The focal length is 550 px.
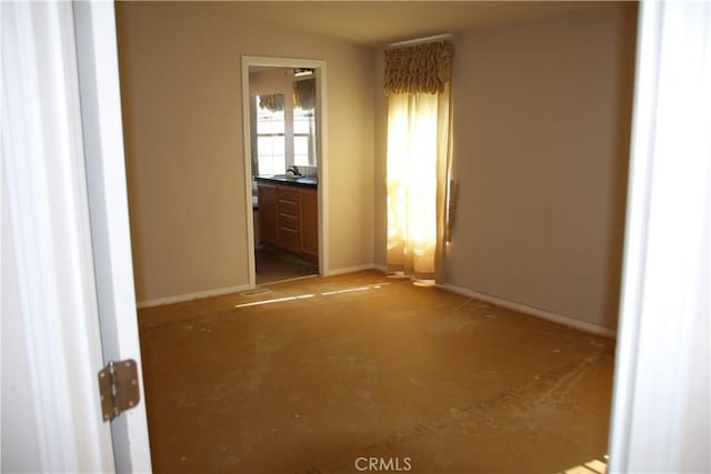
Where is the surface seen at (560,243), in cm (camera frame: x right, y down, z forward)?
(153, 5, 409)

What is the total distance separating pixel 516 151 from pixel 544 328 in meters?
1.38

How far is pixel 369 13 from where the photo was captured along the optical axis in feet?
13.6

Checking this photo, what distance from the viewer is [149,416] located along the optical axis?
273 centimetres

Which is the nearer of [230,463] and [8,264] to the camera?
[8,264]

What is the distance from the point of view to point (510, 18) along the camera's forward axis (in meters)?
4.01

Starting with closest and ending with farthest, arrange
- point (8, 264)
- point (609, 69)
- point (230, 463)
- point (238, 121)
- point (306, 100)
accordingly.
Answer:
point (8, 264), point (230, 463), point (609, 69), point (238, 121), point (306, 100)

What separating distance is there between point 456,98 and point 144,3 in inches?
102

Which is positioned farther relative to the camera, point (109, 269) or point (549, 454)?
point (549, 454)

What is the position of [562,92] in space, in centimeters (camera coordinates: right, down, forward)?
(149, -104, 392)

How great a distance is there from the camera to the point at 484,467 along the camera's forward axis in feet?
7.60

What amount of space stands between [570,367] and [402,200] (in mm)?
2497

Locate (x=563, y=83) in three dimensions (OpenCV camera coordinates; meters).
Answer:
(1.49, -1.09, 3.91)

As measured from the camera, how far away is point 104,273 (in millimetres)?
892

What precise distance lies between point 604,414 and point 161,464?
2135 mm

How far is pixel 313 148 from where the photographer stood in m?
6.63

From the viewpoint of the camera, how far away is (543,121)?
13.4 feet

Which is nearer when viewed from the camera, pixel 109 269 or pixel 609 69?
pixel 109 269

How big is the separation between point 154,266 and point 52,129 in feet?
13.0

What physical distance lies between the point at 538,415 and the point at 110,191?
2496 mm

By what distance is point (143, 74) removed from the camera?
4266mm

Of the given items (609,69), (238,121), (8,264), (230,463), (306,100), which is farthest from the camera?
(306,100)

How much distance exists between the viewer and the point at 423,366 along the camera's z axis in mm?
3344
